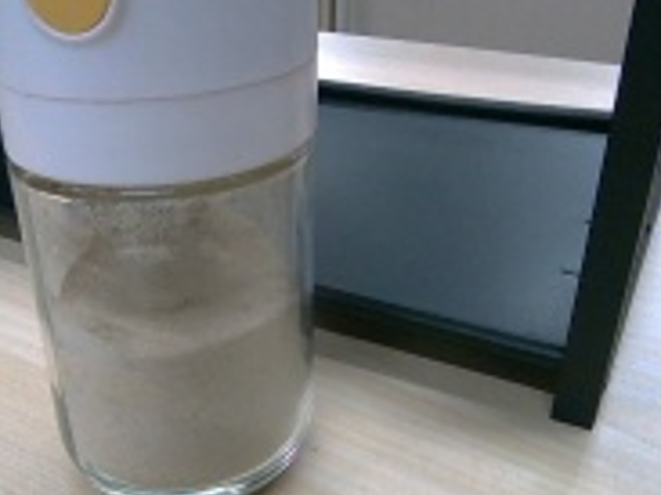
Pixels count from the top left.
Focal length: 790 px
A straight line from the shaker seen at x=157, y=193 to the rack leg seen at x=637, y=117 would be 10 centimeters long.
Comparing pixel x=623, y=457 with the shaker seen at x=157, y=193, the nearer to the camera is the shaker seen at x=157, y=193.
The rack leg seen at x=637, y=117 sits 17 centimeters from the camera.
